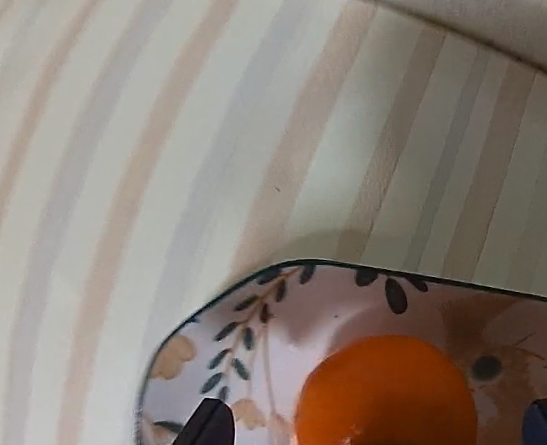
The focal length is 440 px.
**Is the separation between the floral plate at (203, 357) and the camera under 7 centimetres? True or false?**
false

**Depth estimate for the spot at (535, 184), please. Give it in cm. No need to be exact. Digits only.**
17

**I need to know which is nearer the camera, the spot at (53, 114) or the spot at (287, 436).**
spot at (287, 436)

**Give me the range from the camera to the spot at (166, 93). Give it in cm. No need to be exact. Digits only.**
19

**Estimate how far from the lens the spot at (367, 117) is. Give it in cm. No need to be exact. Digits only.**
18

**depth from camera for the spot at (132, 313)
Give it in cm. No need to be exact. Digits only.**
18

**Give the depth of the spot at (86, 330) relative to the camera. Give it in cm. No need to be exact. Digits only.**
18

